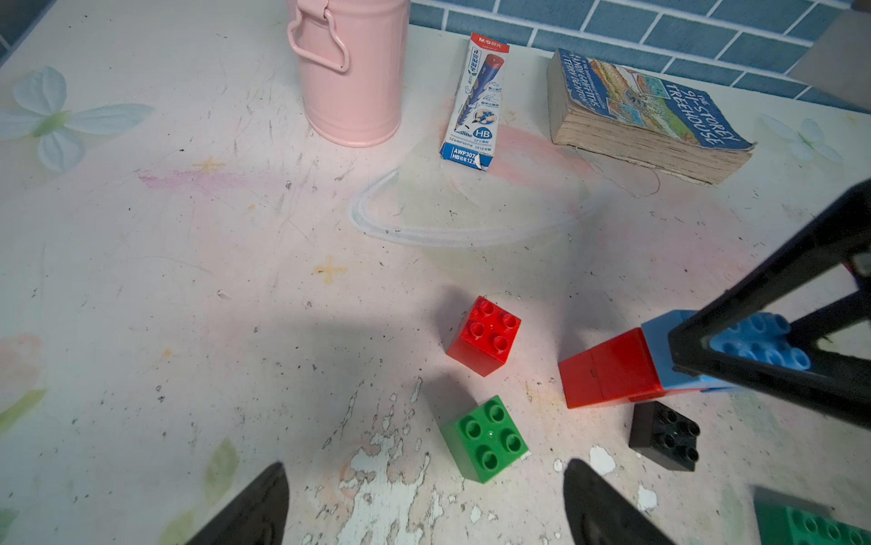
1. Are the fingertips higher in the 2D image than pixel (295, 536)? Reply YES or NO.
YES
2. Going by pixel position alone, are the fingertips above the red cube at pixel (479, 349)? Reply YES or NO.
NO
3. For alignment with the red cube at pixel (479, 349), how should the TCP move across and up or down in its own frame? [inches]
right 1.3 in / down 1.1 in
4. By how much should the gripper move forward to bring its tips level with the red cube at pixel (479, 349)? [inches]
approx. 3.6 in
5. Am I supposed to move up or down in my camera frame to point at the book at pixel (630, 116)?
up
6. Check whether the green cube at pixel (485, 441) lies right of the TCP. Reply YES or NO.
YES
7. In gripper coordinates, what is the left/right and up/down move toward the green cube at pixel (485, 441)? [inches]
right 1.3 in / down 2.2 in
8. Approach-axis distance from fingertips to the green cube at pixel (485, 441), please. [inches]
approx. 2.1 in
